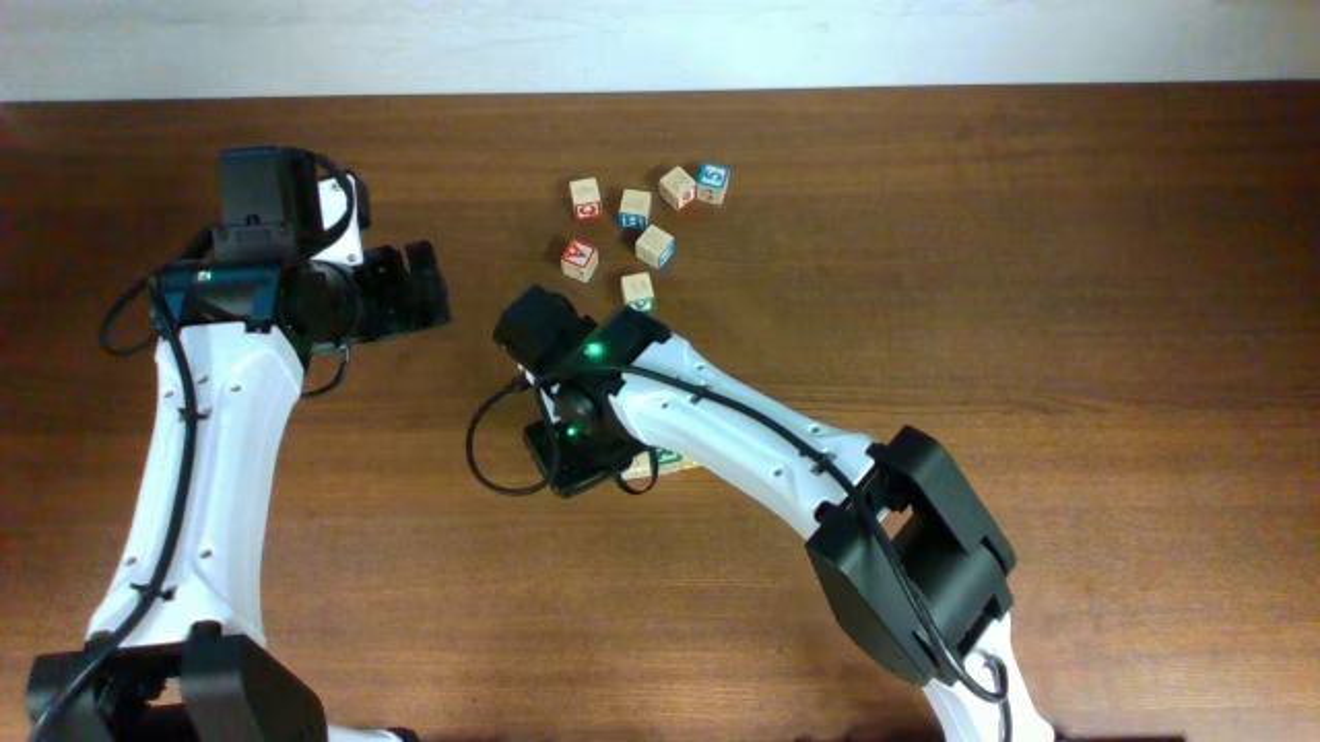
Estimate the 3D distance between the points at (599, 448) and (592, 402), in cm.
12.2
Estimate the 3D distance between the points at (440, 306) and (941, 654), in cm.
43.4
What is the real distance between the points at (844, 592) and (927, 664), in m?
0.060
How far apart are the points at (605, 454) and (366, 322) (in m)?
0.211
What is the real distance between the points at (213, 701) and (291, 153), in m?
0.349
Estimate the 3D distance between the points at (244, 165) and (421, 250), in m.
0.167
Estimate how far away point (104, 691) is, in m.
0.434
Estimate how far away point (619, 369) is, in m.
0.613
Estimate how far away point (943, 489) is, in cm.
50.3
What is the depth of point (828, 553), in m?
0.482
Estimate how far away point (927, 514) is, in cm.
55.1
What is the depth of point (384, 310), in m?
0.705
